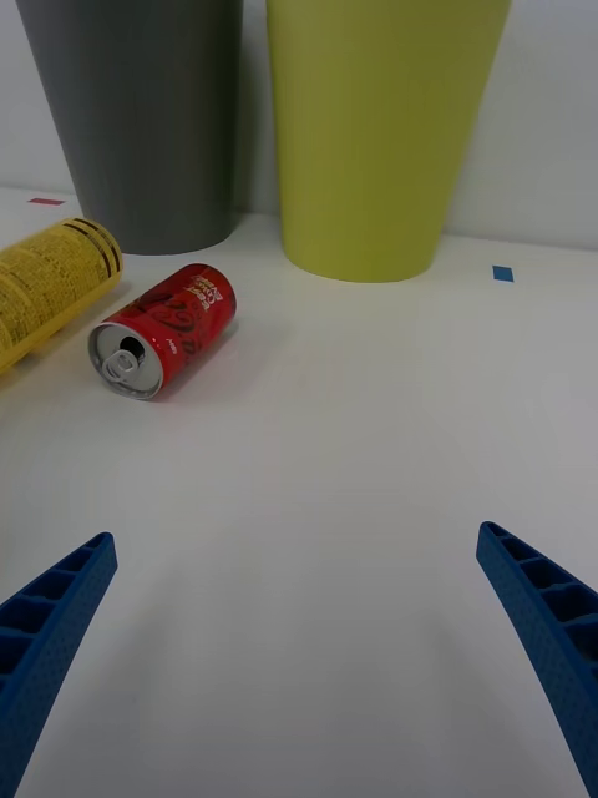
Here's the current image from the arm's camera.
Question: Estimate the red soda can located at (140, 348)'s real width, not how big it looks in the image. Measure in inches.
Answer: roughly 2.0 inches

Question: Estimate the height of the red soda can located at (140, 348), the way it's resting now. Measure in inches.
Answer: Its top is 2.1 inches up.

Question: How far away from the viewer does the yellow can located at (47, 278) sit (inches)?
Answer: 12.9 inches, roughly.

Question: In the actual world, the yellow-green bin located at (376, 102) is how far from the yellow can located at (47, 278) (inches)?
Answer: Looks like 10.5 inches.

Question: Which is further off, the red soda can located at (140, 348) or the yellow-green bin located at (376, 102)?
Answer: The yellow-green bin, by depth.

